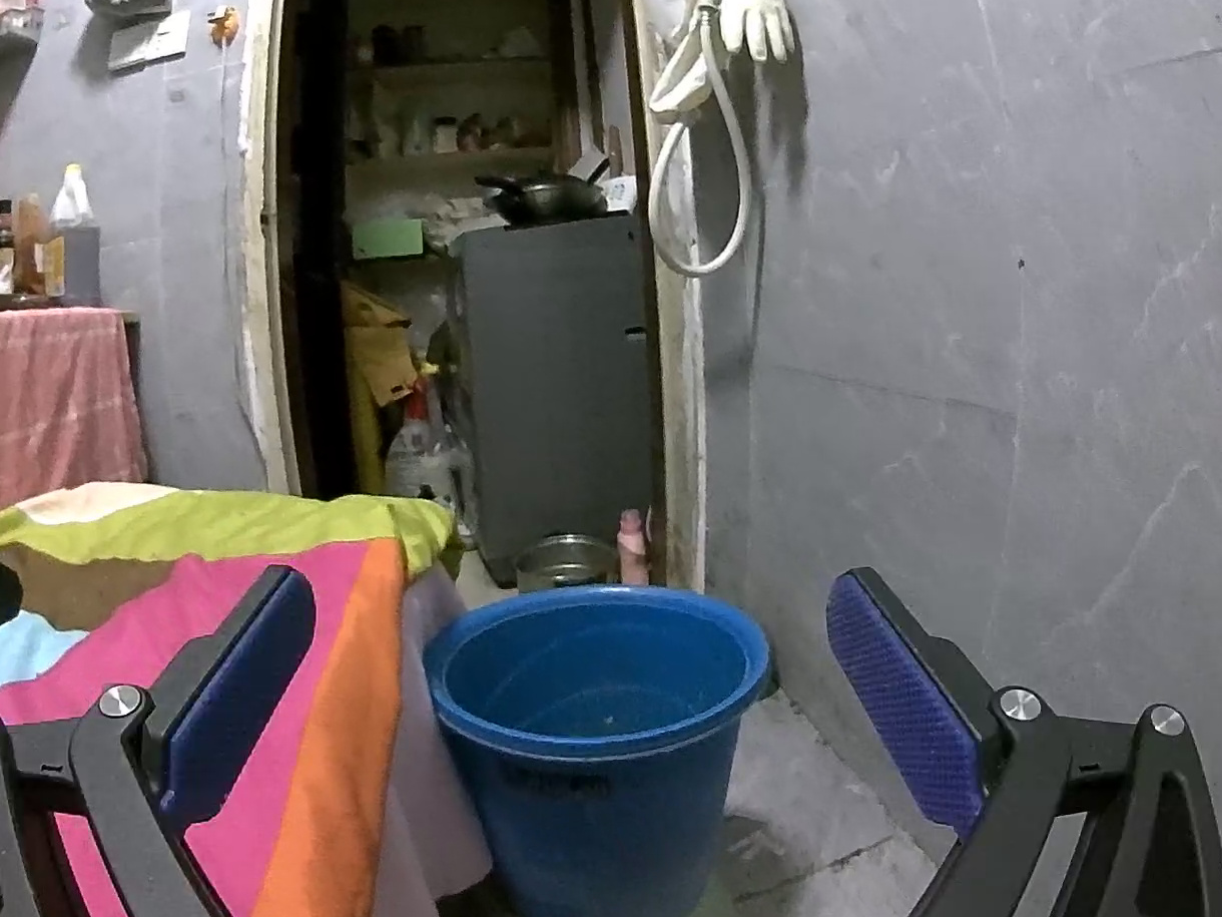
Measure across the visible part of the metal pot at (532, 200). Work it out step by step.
Physical size ≈ 31.9 cm
Edges: (486, 200), (605, 197)
Apparent size = sqrt((605 - 486)^2 + (200 - 197)^2) = 119 px
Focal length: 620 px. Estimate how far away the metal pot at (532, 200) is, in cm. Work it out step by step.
Distance from the camera = focal length * physical size / apparent size = 620 * 31.9 / 119 = 166.2 cm
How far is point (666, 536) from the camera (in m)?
1.141
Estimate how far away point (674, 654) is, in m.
0.535
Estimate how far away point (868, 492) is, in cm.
72.2
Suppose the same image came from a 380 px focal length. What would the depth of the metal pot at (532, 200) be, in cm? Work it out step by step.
Distance from the camera = focal length * physical size / apparent size = 380 * 31.9 / 119 = 101.9 cm
